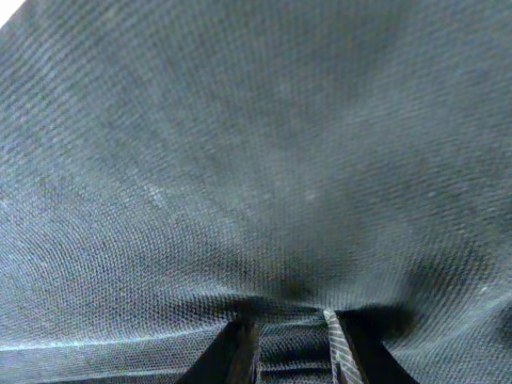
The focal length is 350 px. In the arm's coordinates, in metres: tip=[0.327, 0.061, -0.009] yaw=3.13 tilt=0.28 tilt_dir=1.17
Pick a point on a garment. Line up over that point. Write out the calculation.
Garment: pixel (254, 203)
Going straight down, the gripper lands at: (303, 317)
Offset right in the picture: about -0.009 m
Offset up in the picture: about 0.042 m
Picture right, in the arm's axes = (cos(yaw), sin(yaw)) = (cos(3.13), sin(3.13)) = (-1.000, 0.012)
Picture up, in the arm's axes = (-sin(yaw), cos(yaw)) = (-0.012, -1.000)
Move = offset right * picture right + offset up * picture up = -0.009 * (-1.000, 0.012) + 0.042 * (-0.012, -1.000) = (0.008, -0.042) m
Target = tip + move = (0.327, 0.061) + (0.008, -0.042) = (0.335, 0.019) m
Length of the move = sqrt(0.008^2 + (-0.042)^2) = 0.043 m
Lined up before moving (within 0.02 m)? 0.043 >= 0.02, so no
